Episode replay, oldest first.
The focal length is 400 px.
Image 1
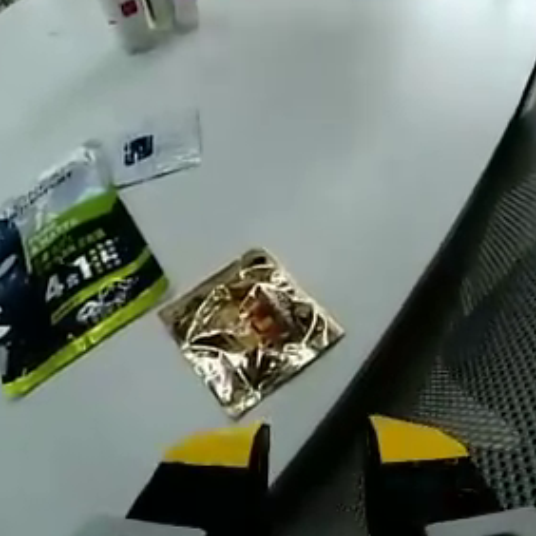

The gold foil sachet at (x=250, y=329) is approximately 6 centimeters in width.
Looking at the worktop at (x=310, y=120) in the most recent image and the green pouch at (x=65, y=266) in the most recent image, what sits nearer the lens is the green pouch.
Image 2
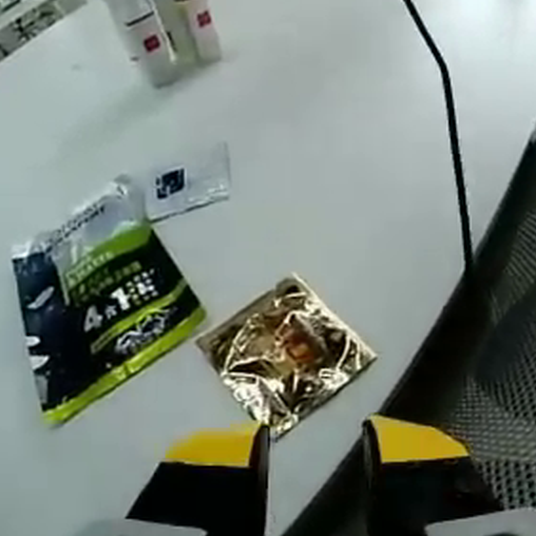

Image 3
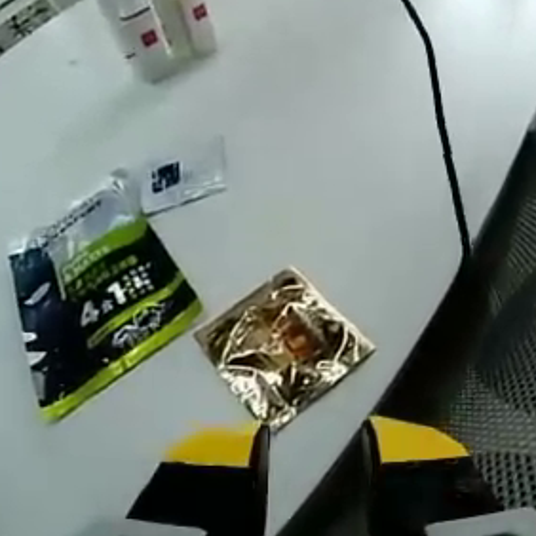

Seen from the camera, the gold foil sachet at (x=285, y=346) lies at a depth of 18 centimeters.
